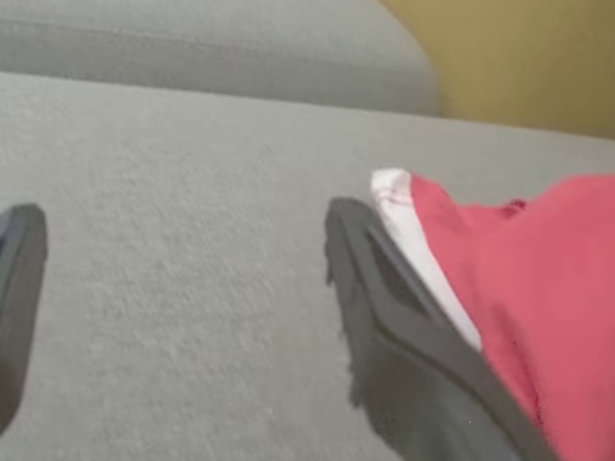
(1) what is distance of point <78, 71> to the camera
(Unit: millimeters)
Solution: 519 mm
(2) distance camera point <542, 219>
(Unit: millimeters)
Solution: 271 mm
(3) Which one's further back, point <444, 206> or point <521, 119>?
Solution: point <521, 119>
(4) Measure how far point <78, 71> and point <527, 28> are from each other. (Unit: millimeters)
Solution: 414 mm
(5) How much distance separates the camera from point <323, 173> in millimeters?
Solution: 366 mm
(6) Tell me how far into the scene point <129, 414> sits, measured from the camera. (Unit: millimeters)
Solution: 210 mm
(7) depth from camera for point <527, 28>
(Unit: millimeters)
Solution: 687 mm
